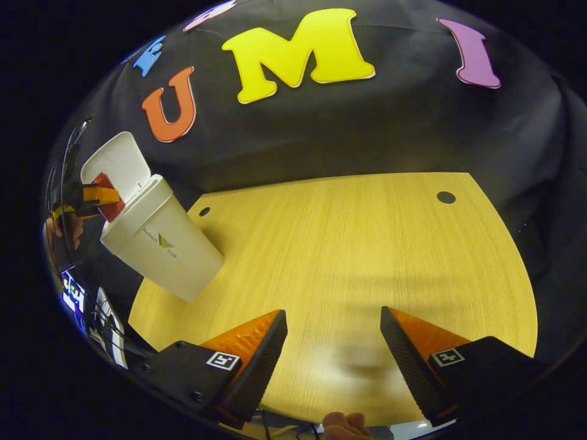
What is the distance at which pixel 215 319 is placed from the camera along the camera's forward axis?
1.171ft

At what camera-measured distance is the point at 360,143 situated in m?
0.455

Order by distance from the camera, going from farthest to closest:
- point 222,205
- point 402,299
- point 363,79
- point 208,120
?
1. point 222,205
2. point 208,120
3. point 363,79
4. point 402,299

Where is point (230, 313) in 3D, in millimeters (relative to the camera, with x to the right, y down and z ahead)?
(-143, 219, 360)

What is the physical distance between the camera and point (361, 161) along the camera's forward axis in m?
0.500

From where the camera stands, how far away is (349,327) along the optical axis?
270 mm

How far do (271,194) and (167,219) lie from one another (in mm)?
358

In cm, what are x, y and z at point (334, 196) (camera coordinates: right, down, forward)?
(10.8, -7.3, 51.7)

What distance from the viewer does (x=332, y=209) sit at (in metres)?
0.483

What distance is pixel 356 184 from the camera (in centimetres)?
52.5

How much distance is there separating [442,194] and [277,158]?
1.561 feet

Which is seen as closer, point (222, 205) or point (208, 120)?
point (208, 120)

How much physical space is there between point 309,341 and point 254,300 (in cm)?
14.9

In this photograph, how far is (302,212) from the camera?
0.507 m

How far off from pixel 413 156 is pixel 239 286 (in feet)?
1.895

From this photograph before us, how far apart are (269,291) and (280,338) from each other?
26.2cm

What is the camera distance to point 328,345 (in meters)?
0.258

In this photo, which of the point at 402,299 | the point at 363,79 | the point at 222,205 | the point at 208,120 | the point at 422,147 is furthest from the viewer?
the point at 222,205

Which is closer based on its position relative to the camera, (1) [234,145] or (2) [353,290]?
(2) [353,290]

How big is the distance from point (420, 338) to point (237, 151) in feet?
2.049

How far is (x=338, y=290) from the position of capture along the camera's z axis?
0.327 meters

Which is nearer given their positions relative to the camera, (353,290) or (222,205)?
(353,290)

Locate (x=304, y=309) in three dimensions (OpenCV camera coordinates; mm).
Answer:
(13, 183, 321)
